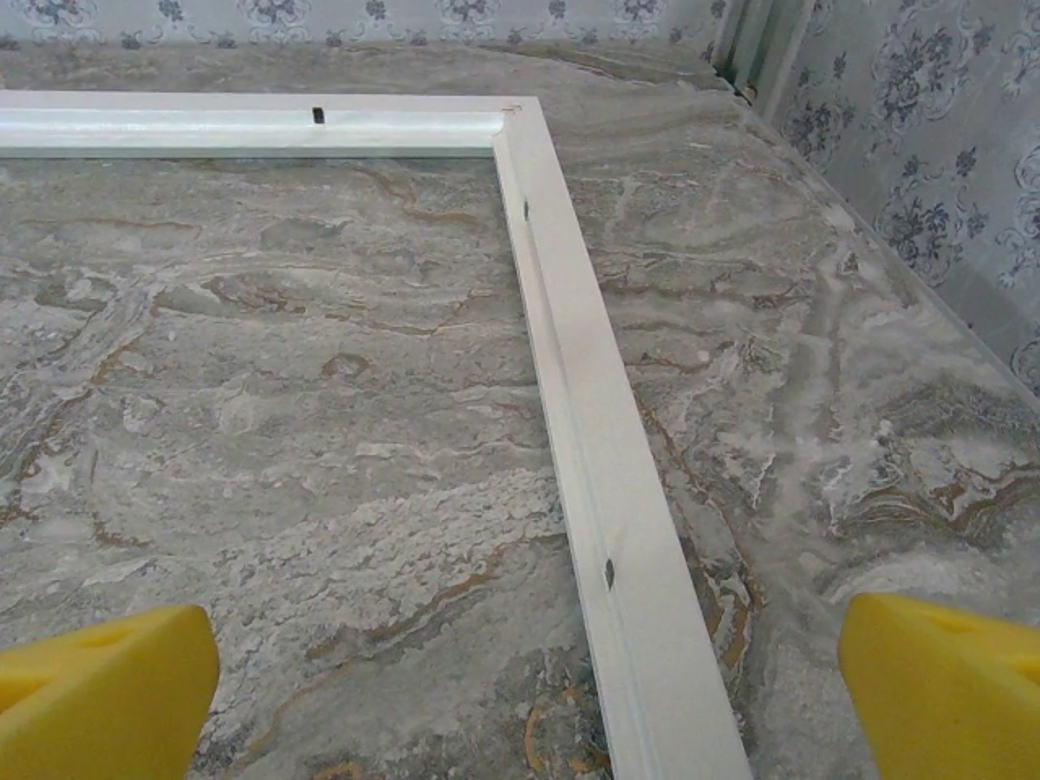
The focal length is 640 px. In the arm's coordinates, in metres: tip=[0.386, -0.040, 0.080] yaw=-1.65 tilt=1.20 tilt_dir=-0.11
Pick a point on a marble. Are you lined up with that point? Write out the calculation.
Marble: at (272, 423)
Spot straight below the gripper: (510, 750)
Gap right in the image ≈ -0.073 m
Gap up in the image ≈ 0.088 m
Image right, in the arm's axes = (cos(yaw), sin(yaw)) = (cos(-1.65), sin(-1.65)) = (-0.079, -0.997)
Image up, in the arm's axes = (-sin(yaw), cos(yaw)) = (0.997, -0.079)
Move = gap right × image right + gap up × image up = -0.073 × (-0.079, -0.997) + 0.088 × (0.997, -0.079) = (0.094, 0.066) m
New position = tip + move = (0.386, -0.040) + (0.094, 0.066) = (0.480, 0.026) m
Length of the move = √(0.094² + 0.066²) = 0.115 m
Lined up (within 0.02 m)? 0.115 ≥ 0.02, so no
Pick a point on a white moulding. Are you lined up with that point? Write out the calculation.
White moulding: at (670, 722)
Spot straight below the gripper: (510, 750)
Gap right in the image ≈ 0.033 m
Gap up in the image ≈ 0.002 m
Image right, in the arm's axes = (cos(yaw), sin(yaw)) = (cos(-1.65), sin(-1.65)) = (-0.079, -0.997)
Image up, in the arm's axes = (-sin(yaw), cos(yaw)) = (0.997, -0.079)
Move = gap right × image right + gap up × image up = 0.033 × (-0.079, -0.997) + 0.002 × (0.997, -0.079) = (-0.001, -0.033) m
New position = tip + move = (0.386, -0.040) + (-0.001, -0.033) = (0.385, -0.073) m
Length of the move = √((-0.001)² + (-0.033)²) = 0.033 m
Lined up (within 0.02 m)? 0.033 ≥ 0.02, so no
